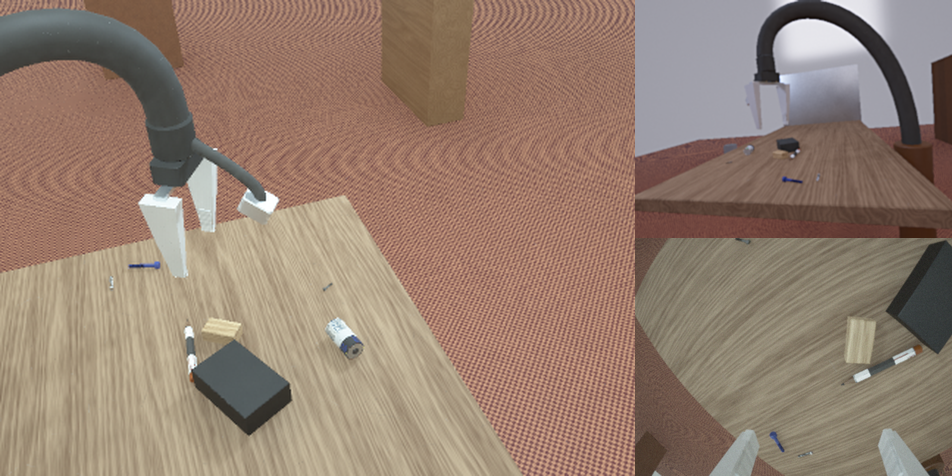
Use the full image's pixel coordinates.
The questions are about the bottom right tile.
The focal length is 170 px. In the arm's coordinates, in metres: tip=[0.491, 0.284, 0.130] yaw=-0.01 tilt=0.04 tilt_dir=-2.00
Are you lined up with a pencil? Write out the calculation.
Pencil: pixel (884, 365)
Spot straight below the gripper: (819, 368)
Gap right in the picture ≈ 0.073 m
Gap up in the picture ≈ 0.009 m
Picture right, in the arm's axes = (cos(yaw), sin(yaw)) = (cos(-0.01), sin(-0.01)) = (1.000, -0.010)
Picture up, in the arm's axes = (-sin(yaw), cos(yaw)) = (0.010, 1.000)
Move = gap right × picture right + gap up × picture up = 0.073 × (1.000, -0.010) + 0.009 × (0.010, 1.000) = (0.073, 0.008) m
Goal = tip + move = (0.491, 0.284) + (0.073, 0.008) = (0.564, 0.292) m
Distance to move = √(0.073² + 0.008²) = 0.073 m
Lined up (within 0.02 m)? 0.073 ≥ 0.02, so no
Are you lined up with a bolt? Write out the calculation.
Bolt: pixel (773, 436)
Spot straight below the gripper: (819, 368)
Gap right in the picture ≈ -0.070 m
Gap up in the picture ≈ -0.108 m
Picture right, in the arm's axes = (cos(yaw), sin(yaw)) = (cos(-0.01), sin(-0.01)) = (1.000, -0.010)
Picture up, in the arm's axes = (-sin(yaw), cos(yaw)) = (0.010, 1.000)
Move = gap right × picture right + gap up × picture up = -0.070 × (1.000, -0.010) + (-0.108) × (0.010, 1.000) = (-0.071, -0.107) m
Goal = tip + move = (0.491, 0.284) + (-0.071, -0.107) = (0.420, 0.177) m
Distance to move = √((-0.071)² + (-0.107)²) = 0.128 m
Lined up (within 0.02 m)? 0.128 ≥ 0.02, so no
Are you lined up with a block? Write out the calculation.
Block: pixel (860, 339)
Spot straight below the gripper: (819, 368)
Gap right in the picture ≈ 0.040 m
Gap up in the picture ≈ 0.040 m
Picture right, in the arm's axes = (cos(yaw), sin(yaw)) = (cos(-0.01), sin(-0.01)) = (1.000, -0.010)
Picture up, in the arm's axes = (-sin(yaw), cos(yaw)) = (0.010, 1.000)
Move = gap right × picture right + gap up × picture up = 0.040 × (1.000, -0.010) + 0.040 × (0.010, 1.000) = (0.040, 0.040) m
Goal = tip + move = (0.491, 0.284) + (0.040, 0.040) = (0.531, 0.324) m
Distance to move = √(0.040² + 0.040²) = 0.057 m
Lined up (within 0.02 m)? 0.057 ≥ 0.02, so no
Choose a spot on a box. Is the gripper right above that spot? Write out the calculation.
Box: pixel (935, 296)
Spot straight below the gripper: (819, 368)
Gap right in the picture ≈ 0.108 m
Gap up in the picture ≈ 0.092 m
Picture right, in the arm's axes = (cos(yaw), sin(yaw)) = (cos(-0.01), sin(-0.01)) = (1.000, -0.010)
Picture up, in the arm's axes = (-sin(yaw), cos(yaw)) = (0.010, 1.000)
Move = gap right × picture right + gap up × picture up = 0.108 × (1.000, -0.010) + 0.092 × (0.010, 1.000) = (0.109, 0.091) m
Goal = tip + move = (0.491, 0.284) + (0.109, 0.091) = (0.600, 0.375) m
Distance to move = √(0.109² + 0.091²) = 0.142 m
Lined up (within 0.02 m)? 0.142 ≥ 0.02, so no
